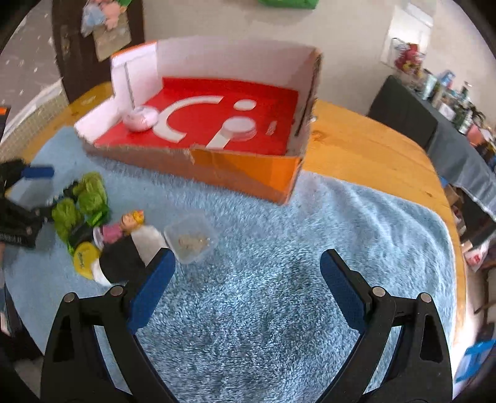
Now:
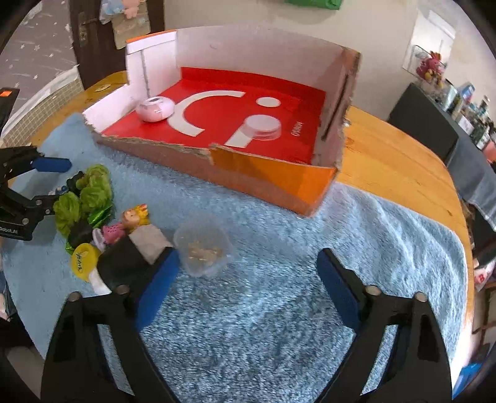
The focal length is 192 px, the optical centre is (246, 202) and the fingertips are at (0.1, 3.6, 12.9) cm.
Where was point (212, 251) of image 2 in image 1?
[199, 240]
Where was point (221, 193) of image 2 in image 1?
[204, 190]
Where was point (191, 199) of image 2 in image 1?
[178, 197]
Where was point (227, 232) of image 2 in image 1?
[211, 223]
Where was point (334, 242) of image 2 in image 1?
[309, 225]
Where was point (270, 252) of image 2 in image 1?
[250, 236]
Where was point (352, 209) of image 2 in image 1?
[325, 195]
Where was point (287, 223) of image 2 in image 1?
[264, 210]
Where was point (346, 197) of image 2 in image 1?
[319, 185]
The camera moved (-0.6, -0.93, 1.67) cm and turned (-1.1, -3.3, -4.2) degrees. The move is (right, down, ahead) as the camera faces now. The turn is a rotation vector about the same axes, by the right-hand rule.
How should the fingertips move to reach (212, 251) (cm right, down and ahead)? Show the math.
Match in image 1: (199, 240)
Lens distortion: too large to triangulate
Depth by eye ≈ 11.2 cm
Right of the camera = (x − centre x) × depth / focal length = (212 − 246) × 11.2 / 192 = -2.0 cm
Down from the camera = (y − centre y) × depth / focal length = (251 − 202) × 11.2 / 192 = 2.9 cm
Offset = (right, down, depth) − fingertips = (-2.0, 2.9, 11.2) − (0.1, 3.6, 12.9) = (-2.1, -0.7, -1.7) cm
Would the fingertips close on that exact spot? maybe
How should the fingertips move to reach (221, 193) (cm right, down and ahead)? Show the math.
Match in image 1: (204, 190)
Lens distortion: small
Without the rotation = (204, 190) rotated by (1.1, 3.3, 4.2) degrees = (217, 184)
Shift in y = 184 − 193 = -9 px, too small to triangulate
Depth by eye ≈ 13.6 cm
Right of the camera = (x − centre x) × depth / focal length = (221 − 246) × 13.6 / 192 = -1.8 cm
Down from the camera = (y − centre y) × depth / focal length = (193 − 202) × 13.6 / 192 = -0.6 cm
Offset = (right, down, depth) − fingertips = (-1.8, -0.6, 13.6) − (0.1, 3.6, 12.9) = (-1.9, -4.2, 0.7) cm
Would the fingertips close on that exact spot? no
